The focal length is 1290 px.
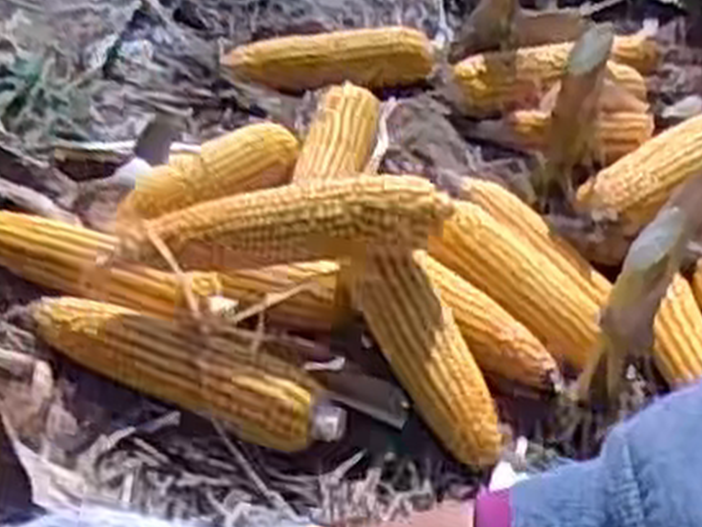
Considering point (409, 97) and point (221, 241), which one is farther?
point (409, 97)

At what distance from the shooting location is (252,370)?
915 millimetres

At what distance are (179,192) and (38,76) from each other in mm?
277

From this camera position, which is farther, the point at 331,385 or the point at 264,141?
the point at 264,141

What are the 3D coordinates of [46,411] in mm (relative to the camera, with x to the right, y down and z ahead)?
(-216, 106, 922)

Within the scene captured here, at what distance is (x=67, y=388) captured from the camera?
0.938 meters

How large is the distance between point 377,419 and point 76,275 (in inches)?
10.30

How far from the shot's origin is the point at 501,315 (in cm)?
100.5

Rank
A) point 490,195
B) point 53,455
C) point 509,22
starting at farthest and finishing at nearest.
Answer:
point 509,22 → point 490,195 → point 53,455

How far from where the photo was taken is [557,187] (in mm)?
1143

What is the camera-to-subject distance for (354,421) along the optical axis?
0.911 m

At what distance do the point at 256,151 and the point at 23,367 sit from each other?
0.978 feet

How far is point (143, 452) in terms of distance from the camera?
0.900m

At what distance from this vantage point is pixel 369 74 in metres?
1.305

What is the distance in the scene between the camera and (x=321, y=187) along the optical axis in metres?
0.917

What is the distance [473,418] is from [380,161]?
0.353 metres

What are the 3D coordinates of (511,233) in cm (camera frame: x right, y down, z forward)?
(13.3, -2.5, 106.4)

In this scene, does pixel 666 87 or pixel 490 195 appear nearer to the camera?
pixel 490 195

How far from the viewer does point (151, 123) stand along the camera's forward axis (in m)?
1.247

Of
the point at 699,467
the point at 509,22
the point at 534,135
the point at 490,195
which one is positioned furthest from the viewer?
the point at 509,22

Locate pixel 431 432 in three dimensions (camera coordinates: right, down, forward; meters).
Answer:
(0.058, 0.123, 0.930)

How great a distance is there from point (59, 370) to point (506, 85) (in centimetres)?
54.3

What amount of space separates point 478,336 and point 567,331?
0.231 feet
